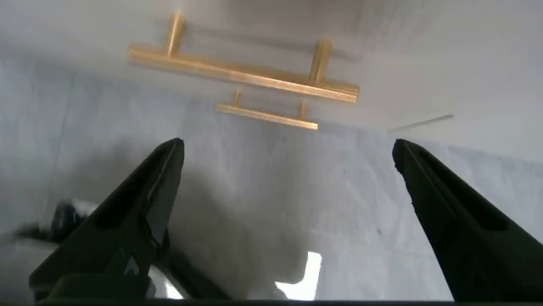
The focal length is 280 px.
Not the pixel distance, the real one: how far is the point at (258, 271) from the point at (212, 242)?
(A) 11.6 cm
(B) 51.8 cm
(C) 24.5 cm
(A)
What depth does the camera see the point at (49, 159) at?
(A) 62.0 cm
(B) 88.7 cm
(A)
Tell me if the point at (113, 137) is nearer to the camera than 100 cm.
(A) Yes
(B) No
(A)
